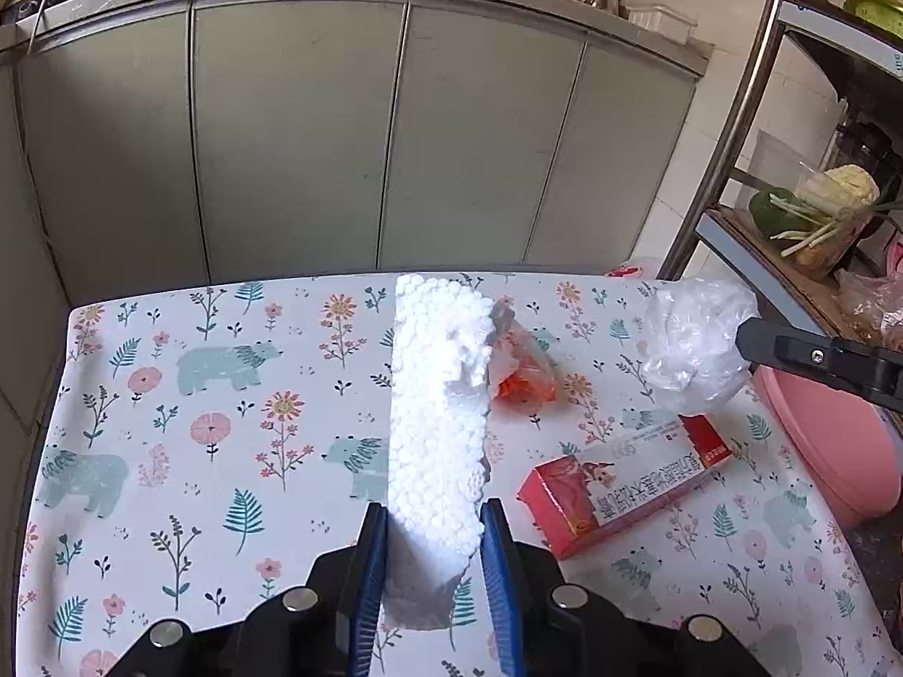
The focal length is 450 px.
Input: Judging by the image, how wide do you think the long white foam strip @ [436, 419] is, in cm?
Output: 2.5cm
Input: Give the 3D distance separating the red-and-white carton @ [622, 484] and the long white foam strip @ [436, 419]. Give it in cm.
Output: 12.8cm
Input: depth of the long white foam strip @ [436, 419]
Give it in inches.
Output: 4.8in
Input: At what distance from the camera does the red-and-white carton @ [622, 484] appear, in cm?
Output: 20.5cm
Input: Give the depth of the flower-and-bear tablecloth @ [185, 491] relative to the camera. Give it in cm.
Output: 18.9cm
